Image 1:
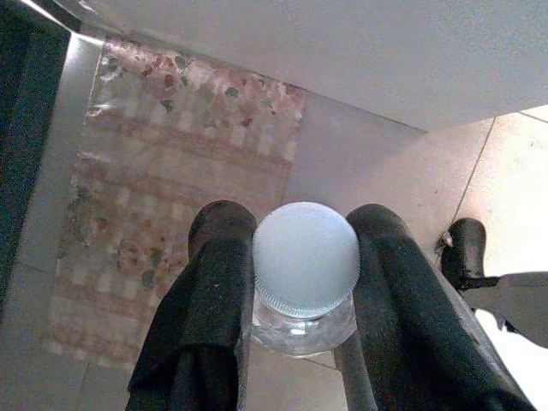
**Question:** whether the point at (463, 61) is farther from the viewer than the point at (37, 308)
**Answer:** no

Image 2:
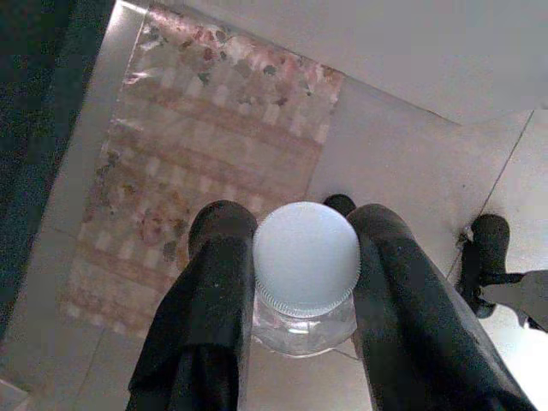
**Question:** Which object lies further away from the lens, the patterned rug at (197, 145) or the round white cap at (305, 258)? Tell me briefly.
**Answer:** The patterned rug, it's more distant.

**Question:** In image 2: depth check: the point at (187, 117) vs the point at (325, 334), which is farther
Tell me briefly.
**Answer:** The point at (187, 117) sits farther back.

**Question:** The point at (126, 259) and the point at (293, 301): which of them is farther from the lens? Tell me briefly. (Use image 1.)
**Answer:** Farther: the point at (126, 259)

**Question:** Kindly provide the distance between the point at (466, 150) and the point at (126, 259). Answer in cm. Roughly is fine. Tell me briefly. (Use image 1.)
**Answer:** Best guess: 67 cm.

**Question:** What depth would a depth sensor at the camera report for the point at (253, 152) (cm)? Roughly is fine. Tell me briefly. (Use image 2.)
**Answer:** 65 cm, roughly.

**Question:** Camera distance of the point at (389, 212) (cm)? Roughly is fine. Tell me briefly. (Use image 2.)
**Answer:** I'd estimate 9 cm.

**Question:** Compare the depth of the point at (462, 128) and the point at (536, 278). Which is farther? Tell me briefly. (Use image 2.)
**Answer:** Farther: the point at (462, 128)

